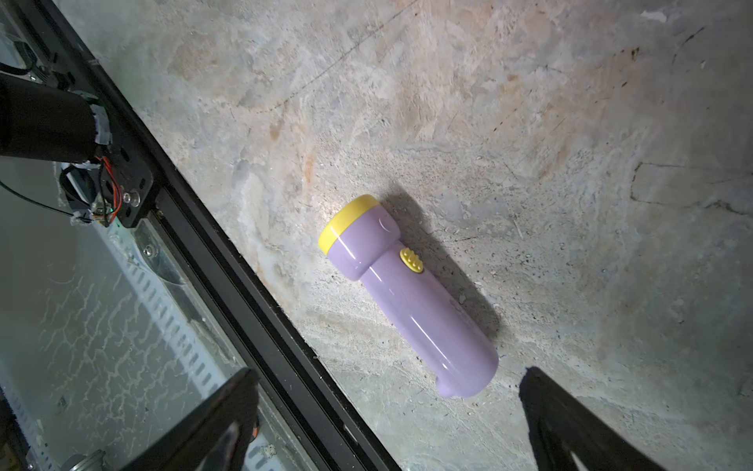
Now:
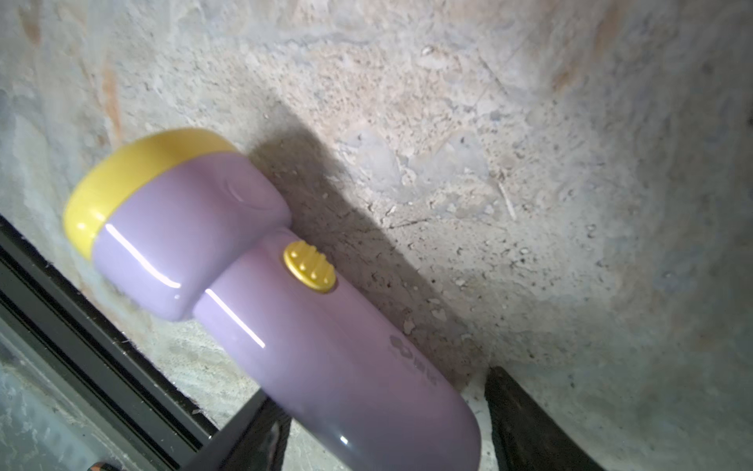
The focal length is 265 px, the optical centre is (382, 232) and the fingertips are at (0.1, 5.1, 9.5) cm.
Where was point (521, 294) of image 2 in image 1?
[527, 280]
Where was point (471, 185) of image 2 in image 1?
[499, 220]
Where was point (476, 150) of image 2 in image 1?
[502, 203]
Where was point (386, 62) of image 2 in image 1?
[458, 161]
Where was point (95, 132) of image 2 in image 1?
[295, 183]
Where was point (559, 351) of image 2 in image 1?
[549, 315]
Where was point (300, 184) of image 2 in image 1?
[407, 216]
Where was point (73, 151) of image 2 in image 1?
[278, 192]
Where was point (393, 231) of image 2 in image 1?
[457, 243]
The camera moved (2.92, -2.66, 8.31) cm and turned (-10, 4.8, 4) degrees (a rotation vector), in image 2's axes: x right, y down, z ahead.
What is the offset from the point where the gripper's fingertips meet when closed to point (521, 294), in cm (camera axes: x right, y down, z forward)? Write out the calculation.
Same point in image 1: (527, 280)
Lens distortion: small
Without the rotation = (527, 280) rotated by (10, -4.8, -4) degrees = (499, 223)
Parallax in y = 223 - 294 = -71 px
Pixels from centre = 223 - 232 = -9 px
Depth = (focal length · move down - pixels from centre · move ahead) / parallax = (265 · (-2.66) - (-9) · 8.31) / (-71) = (-704.9 - (-74.79)) / (-71) = -630.11 / (-71) = 8.9 cm
Right of the camera ≈ 4.6 cm
Down from the camera ≈ 1.9 cm
From the fingertips = (right, down, depth) - fingertips = (4.6, 1.9, 8.9) - (0.1, 5.1, 9.5) = (4.5, -3.2, -0.6) cm
If I closed now, would that point be between the fingertips? no
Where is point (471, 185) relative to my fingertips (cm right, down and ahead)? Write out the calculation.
Same point in image 1: (499, 220)
Lens distortion: small, but non-square pixels can throw off triangulation
Estimated depth ≈ 8.1 cm
Right of the camera = (x - centre x) · depth / focal length = (471 - 382) · 8.1 / 265 = 2.7 cm
Down from the camera = (y - centre y) · depth / focal length = (185 - 232) · 8.1 / 265 = -1.4 cm
From the fingertips = (right, down, depth) - fingertips = (2.7, -1.4, 8.1) - (0.1, 5.1, 9.5) = (2.6, -6.5, -1.4) cm
If I closed now, would that point be between the fingertips? no
